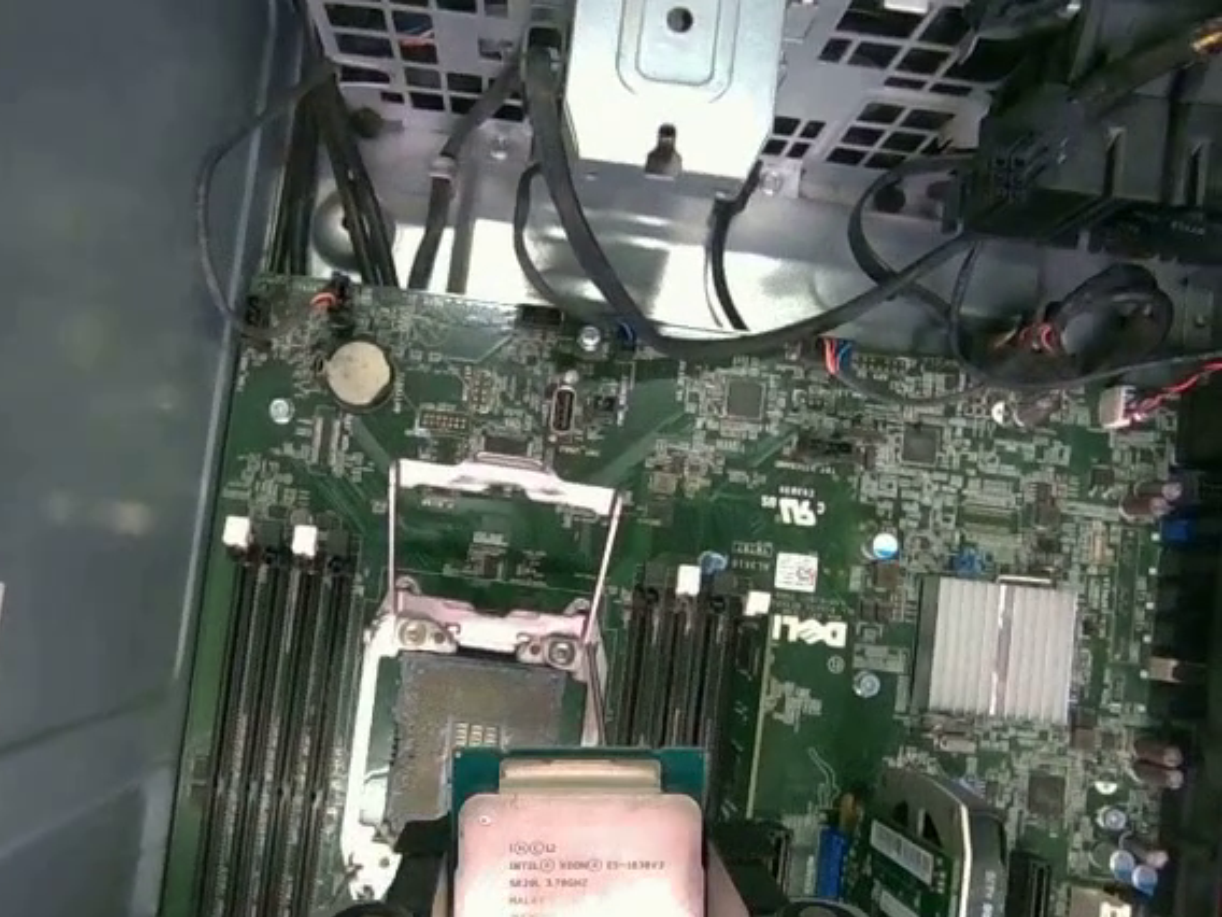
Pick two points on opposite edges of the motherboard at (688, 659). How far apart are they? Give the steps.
True span ≈ 30.4 cm
Edges: (203, 601), (1147, 714)
Span in pixels = √((1147 − 203)² + (714 − 601)²) = 951 px
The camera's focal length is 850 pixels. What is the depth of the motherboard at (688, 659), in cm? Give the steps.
Depth = focal length × true span ÷ span in pixels = 850 × 30.4 ÷ 951 = 27.2 cm
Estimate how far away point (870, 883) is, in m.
0.24
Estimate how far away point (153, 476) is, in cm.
22.9
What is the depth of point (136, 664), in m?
0.23
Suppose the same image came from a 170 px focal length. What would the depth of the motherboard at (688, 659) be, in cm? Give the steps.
Depth = focal length × true span ÷ span in pixels = 170 × 30.4 ÷ 951 = 5.4 cm
